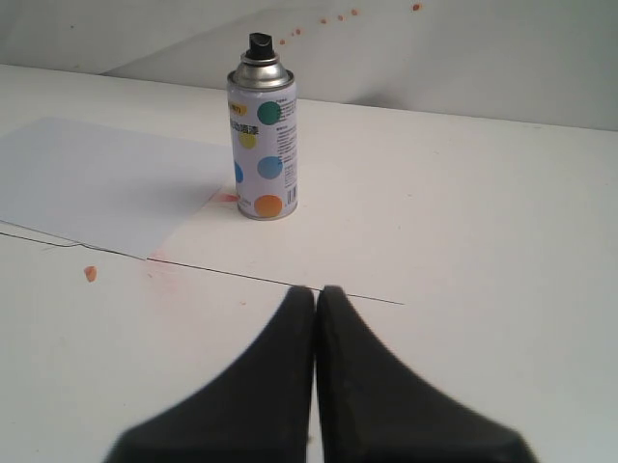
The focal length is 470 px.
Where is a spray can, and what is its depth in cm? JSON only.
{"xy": [261, 86], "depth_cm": 38.9}
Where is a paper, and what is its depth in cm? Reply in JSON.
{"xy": [103, 187], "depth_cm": 50.9}
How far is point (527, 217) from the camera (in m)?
0.475
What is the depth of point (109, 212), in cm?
47.0
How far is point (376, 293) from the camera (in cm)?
38.2
